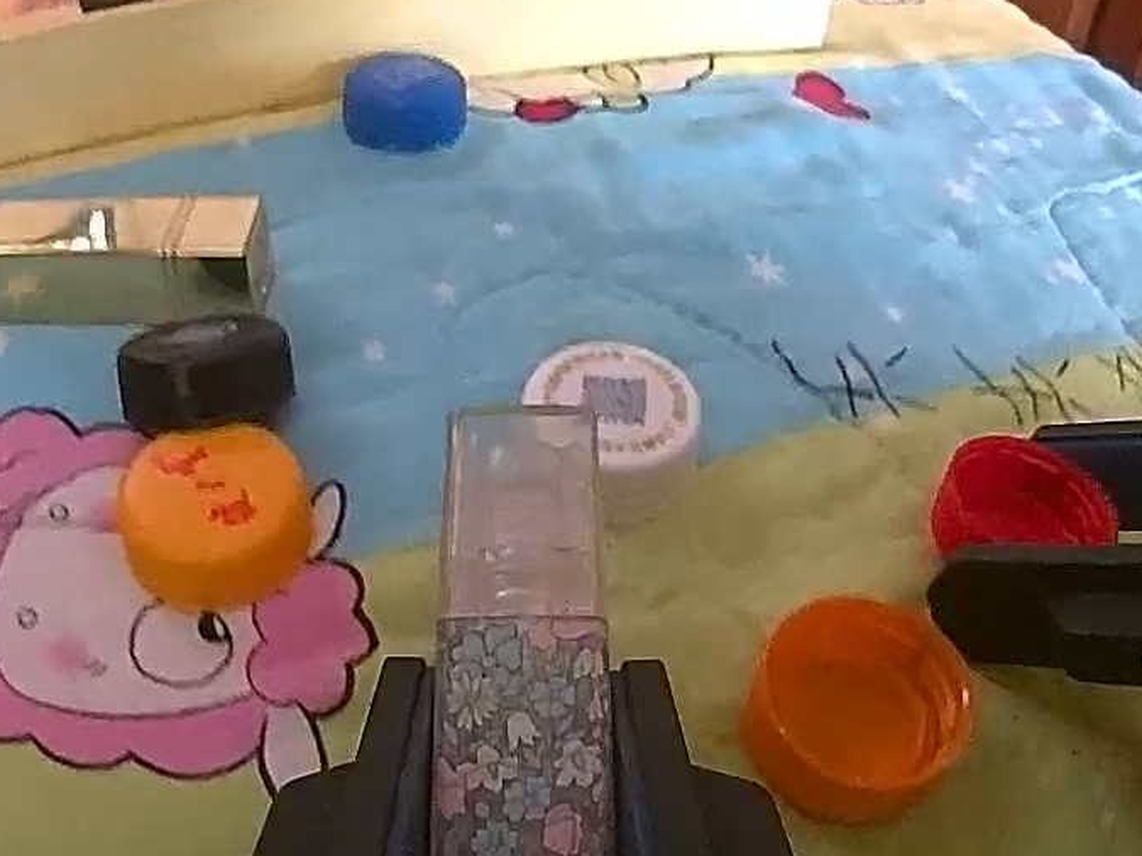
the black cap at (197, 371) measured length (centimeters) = 2.9
